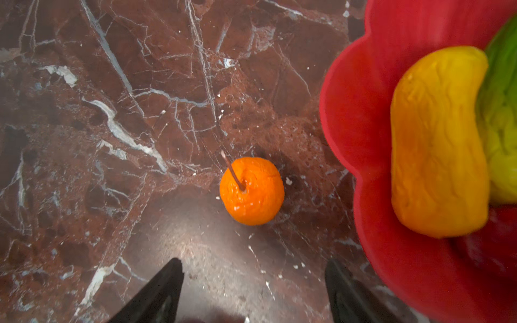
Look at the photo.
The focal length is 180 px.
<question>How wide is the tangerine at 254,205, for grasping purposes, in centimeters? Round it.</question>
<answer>5 cm</answer>
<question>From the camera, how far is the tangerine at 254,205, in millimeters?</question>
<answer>124 mm</answer>
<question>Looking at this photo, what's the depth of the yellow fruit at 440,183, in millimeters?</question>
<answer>108 mm</answer>
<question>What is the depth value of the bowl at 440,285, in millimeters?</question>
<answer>103 mm</answer>
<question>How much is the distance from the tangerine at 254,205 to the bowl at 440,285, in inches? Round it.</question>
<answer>4 in</answer>
